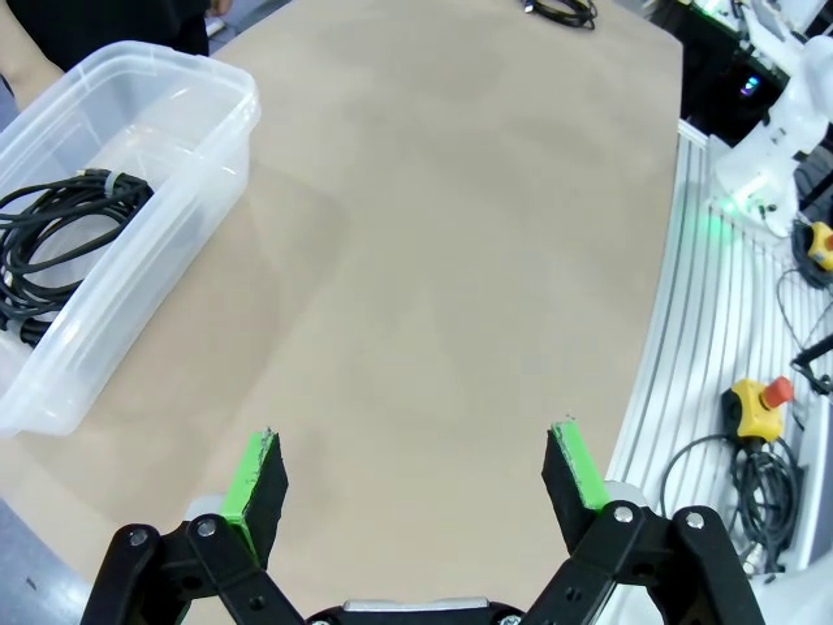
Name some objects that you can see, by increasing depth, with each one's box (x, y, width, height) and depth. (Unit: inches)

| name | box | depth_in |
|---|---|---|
| black coiled cable | [0, 169, 154, 177] | 10.9 |
| clear plastic bin | [0, 42, 260, 394] | 15.4 |
| black coiled cable | [729, 439, 71, 135] | 20.4 |

